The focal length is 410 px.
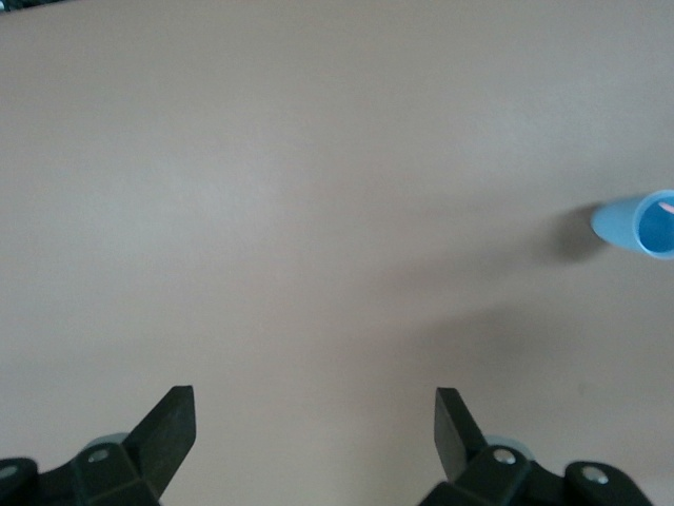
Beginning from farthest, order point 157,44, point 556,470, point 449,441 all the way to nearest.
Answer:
point 556,470, point 157,44, point 449,441

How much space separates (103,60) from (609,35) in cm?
68.7

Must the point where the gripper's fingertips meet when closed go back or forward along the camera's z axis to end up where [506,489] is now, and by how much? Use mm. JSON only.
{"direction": "back", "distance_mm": 71}

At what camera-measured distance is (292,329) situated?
0.60m

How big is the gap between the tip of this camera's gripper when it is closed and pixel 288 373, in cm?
46.7

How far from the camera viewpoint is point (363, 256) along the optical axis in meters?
0.59

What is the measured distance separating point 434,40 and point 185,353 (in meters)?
0.57

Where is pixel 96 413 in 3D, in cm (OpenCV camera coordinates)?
(-37.2, 23.8, 61.7)

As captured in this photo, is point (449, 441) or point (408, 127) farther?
point (408, 127)

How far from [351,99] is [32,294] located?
53.9 cm

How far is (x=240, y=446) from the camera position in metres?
0.63

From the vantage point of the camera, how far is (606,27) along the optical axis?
1.803 ft

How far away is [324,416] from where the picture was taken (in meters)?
0.62

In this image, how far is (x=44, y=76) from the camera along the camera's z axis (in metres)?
0.55

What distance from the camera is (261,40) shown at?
54.6cm

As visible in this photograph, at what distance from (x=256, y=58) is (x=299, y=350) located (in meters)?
0.41

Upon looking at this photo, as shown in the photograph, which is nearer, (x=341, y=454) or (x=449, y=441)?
(x=449, y=441)

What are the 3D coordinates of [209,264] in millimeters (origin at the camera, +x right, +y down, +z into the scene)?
(-189, 9, 587)

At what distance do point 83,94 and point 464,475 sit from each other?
25.72 inches

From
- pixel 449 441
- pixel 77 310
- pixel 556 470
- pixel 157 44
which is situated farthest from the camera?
pixel 556 470

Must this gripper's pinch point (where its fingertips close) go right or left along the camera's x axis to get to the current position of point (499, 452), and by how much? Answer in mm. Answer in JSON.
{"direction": "right", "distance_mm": 52}

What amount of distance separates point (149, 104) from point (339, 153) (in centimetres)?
26.9

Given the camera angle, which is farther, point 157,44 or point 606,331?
point 606,331

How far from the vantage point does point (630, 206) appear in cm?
50.9

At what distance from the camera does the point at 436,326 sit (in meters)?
0.60

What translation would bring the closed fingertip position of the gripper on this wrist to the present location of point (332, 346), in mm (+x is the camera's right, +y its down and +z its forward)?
(-2, 69, 443)

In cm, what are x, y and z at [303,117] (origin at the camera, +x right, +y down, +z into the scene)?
(-5.0, -19.2, 56.1)
